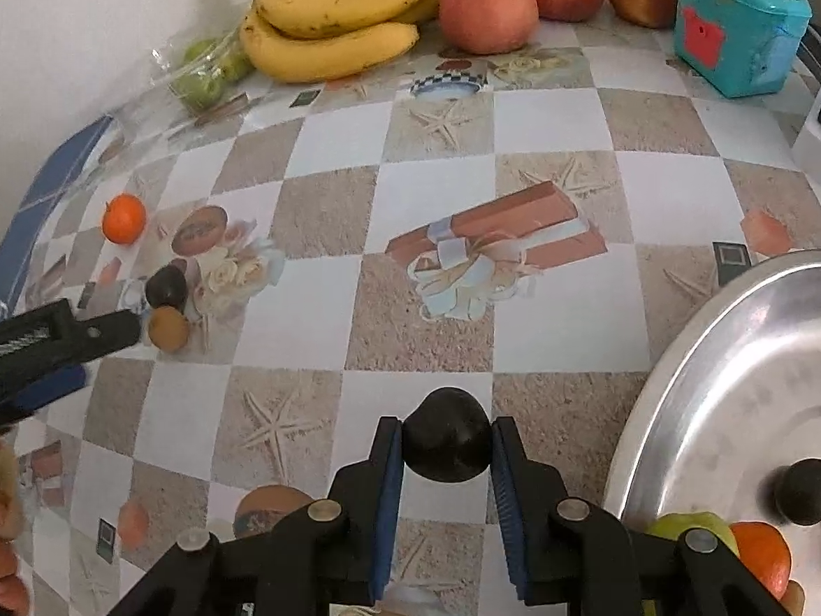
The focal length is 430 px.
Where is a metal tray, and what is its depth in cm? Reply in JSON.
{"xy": [751, 328], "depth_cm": 14.0}
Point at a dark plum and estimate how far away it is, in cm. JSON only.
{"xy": [447, 433], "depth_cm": 11.3}
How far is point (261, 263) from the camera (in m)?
0.226
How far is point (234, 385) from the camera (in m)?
0.197
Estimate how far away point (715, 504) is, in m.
0.130
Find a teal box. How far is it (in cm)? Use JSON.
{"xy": [737, 24], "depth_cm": 16.6}
